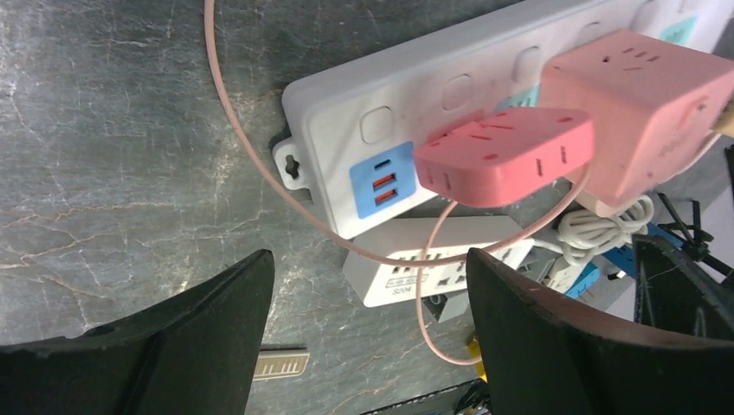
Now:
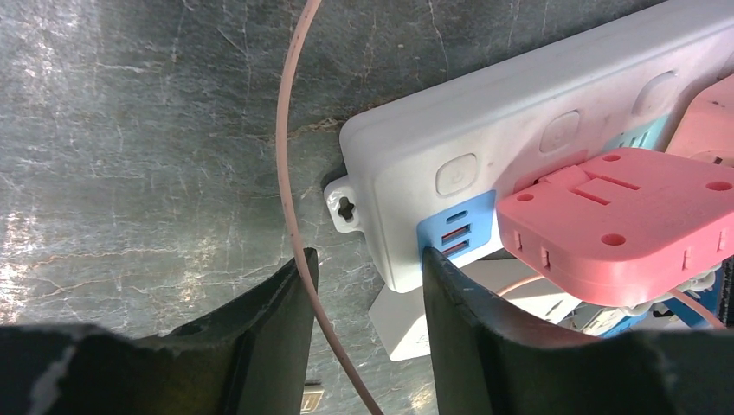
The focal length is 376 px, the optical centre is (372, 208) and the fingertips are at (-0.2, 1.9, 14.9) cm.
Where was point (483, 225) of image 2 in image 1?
[406, 174]
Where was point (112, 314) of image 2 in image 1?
[119, 267]
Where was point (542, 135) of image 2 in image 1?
[442, 94]
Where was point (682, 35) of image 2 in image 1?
[540, 18]
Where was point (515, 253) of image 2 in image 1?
[429, 187]
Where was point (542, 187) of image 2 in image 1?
[448, 137]
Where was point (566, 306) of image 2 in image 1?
[516, 256]
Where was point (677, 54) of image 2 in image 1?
[536, 32]
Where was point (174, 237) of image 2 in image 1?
[171, 191]
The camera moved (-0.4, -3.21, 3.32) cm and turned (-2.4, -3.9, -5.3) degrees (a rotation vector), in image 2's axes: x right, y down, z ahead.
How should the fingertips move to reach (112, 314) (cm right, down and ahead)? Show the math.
Match in image 1: (119, 267)
Lens distortion: small
Corrected for the turn = (119, 267) rotated by (2.4, 3.9, 5.3) degrees = (152, 228)
Shift in y = 228 − 314 = -86 px
Pixels from centre = 228 − 208 = 20 px
Depth = (focal length × move down − pixels from centre × move ahead) / shift = (376 × (-3.21) − 20 × 3.32) / (-86) = (-1206.96 − 66.4) / (-86) = -1273.36 / (-86) = 14.8 cm
Right of the camera ≈ -10.4 cm
Down from the camera ≈ 4.3 cm
From the fingertips = (right, down, depth) − fingertips = (-10.4, 4.3, 14.8) − (-0.2, 1.9, 14.9) = (-10.2, 2.4, -0.1) cm
Between the fingers? no
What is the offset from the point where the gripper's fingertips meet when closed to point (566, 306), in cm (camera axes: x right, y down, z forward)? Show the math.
Match in image 1: (516, 256)
Lens distortion: small
Corrected for the turn = (516, 256) rotated by (2.4, 3.9, 5.3) degrees = (541, 256)
Shift in y = 256 − 306 = -50 px
Pixels from centre = 256 − 208 = 48 px
Depth = (focal length × move down − pixels from centre × move ahead) / shift = (376 × (-3.21) − 48 × 3.32) / (-50) = (-1206.96 − 159.36) / (-50) = -1366.32 / (-50) = 27.3 cm
Right of the camera ≈ 14.2 cm
Down from the camera ≈ 7.2 cm
From the fingertips = (right, down, depth) − fingertips = (14.2, 7.2, 27.3) − (-0.2, 1.9, 14.9) = (14.4, 5.3, 12.4) cm
Between the fingers? no
